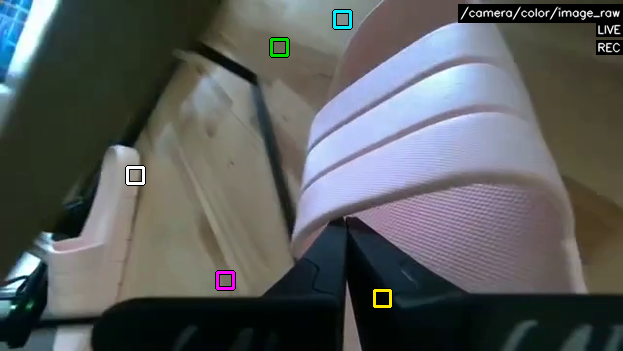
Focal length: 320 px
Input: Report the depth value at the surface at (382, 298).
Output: 6.3 centimeters
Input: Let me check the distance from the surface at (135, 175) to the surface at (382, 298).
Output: 40.9 centimeters
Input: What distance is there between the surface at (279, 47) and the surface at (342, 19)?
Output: 7.1 centimeters
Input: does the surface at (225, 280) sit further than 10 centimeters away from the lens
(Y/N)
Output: Y
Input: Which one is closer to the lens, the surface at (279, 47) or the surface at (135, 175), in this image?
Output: the surface at (279, 47)
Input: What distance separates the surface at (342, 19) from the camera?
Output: 23.1 centimeters
